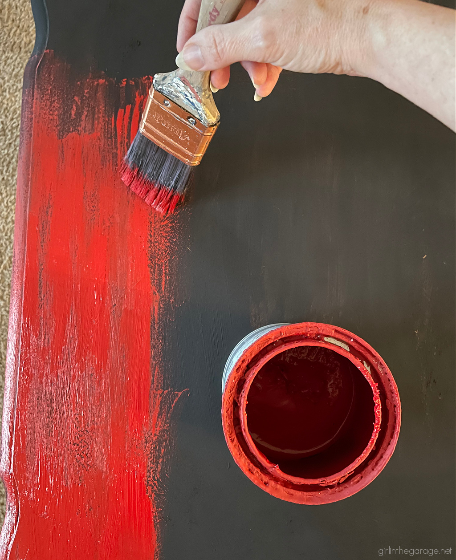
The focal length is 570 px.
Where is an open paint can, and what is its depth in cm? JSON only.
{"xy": [309, 411], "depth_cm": 35.2}
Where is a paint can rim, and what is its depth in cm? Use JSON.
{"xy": [258, 460], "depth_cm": 31.3}
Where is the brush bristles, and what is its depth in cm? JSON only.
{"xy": [154, 175], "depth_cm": 38.8}
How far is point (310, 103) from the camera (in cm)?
40.9
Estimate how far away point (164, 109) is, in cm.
35.5
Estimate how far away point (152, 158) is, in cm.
38.6
